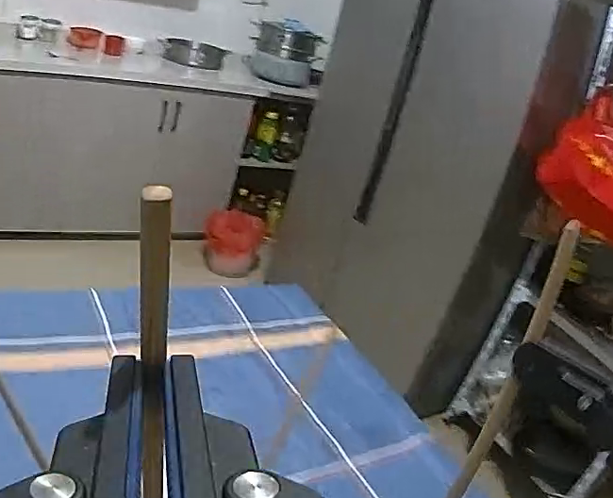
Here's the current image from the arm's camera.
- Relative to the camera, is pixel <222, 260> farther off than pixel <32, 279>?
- yes
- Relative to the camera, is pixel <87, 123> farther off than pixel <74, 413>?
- yes
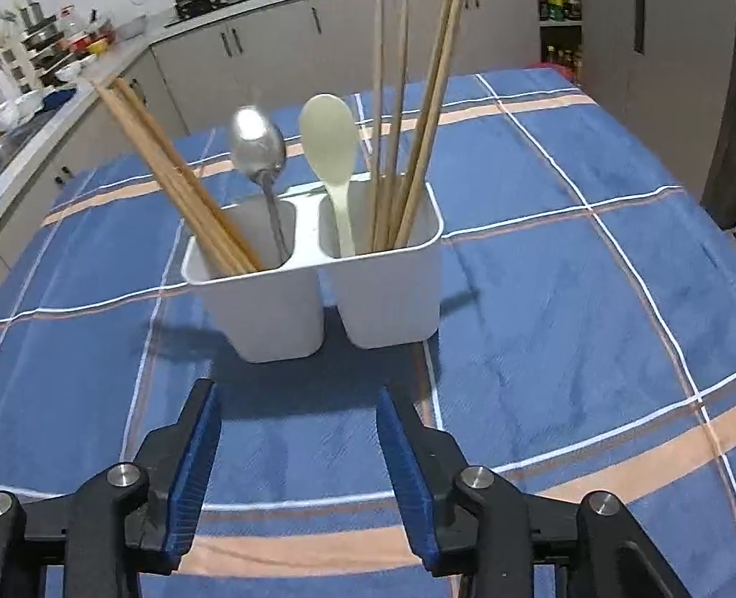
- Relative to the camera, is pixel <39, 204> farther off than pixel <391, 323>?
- yes
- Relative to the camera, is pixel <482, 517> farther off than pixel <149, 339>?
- no
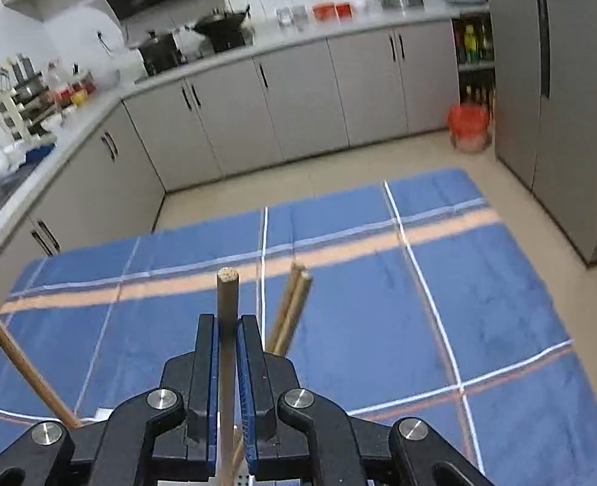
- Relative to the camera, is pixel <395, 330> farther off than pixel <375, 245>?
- no
